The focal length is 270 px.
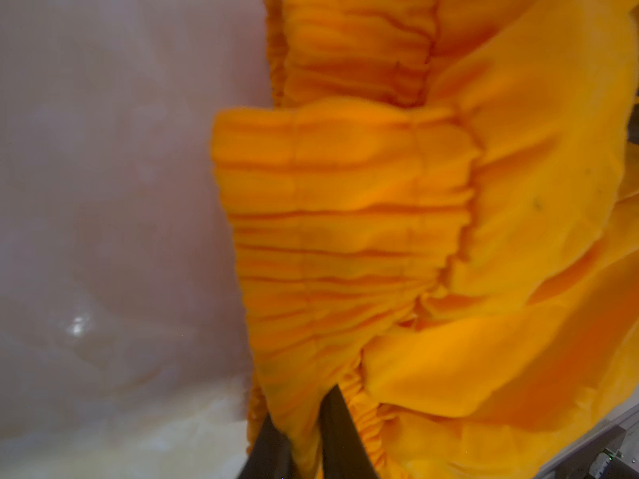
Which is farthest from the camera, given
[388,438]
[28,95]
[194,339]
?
[388,438]

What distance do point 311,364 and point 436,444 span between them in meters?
0.086

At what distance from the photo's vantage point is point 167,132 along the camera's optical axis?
74mm

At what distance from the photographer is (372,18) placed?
65 mm

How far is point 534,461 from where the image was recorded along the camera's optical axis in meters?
0.132

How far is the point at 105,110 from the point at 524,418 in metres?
0.198

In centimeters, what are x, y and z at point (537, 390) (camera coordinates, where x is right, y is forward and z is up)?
(10.6, 13.6, -6.9)

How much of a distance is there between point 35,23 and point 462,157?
0.100m

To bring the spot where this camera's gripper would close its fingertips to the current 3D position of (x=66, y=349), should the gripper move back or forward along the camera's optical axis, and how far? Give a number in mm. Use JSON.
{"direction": "back", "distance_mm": 20}

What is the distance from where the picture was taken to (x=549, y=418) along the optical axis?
5.20 inches

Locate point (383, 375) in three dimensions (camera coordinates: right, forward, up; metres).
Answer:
(0.023, 0.101, -0.047)

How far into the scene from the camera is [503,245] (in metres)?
0.073

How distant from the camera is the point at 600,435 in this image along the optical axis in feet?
1.226

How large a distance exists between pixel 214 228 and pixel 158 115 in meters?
0.033

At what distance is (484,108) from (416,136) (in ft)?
0.056

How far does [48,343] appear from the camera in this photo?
72 mm

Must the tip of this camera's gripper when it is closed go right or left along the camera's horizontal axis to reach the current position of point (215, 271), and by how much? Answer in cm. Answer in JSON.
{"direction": "left", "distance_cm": 3.0}

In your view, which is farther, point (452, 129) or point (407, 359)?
point (407, 359)

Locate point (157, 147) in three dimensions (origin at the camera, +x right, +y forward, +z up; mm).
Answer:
(-46, 73, 24)

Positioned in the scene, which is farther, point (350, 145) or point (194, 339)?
point (194, 339)

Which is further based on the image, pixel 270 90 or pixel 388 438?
pixel 388 438

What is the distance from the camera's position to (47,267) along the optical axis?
0.068 meters

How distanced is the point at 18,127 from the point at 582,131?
0.140 meters

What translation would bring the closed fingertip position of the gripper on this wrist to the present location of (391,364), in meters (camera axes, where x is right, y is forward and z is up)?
(0.032, 0.008, 0.007)

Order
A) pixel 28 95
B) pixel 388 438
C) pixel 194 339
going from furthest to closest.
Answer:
pixel 388 438, pixel 194 339, pixel 28 95

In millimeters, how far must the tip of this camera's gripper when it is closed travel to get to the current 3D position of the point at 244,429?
38

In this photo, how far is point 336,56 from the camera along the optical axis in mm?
68
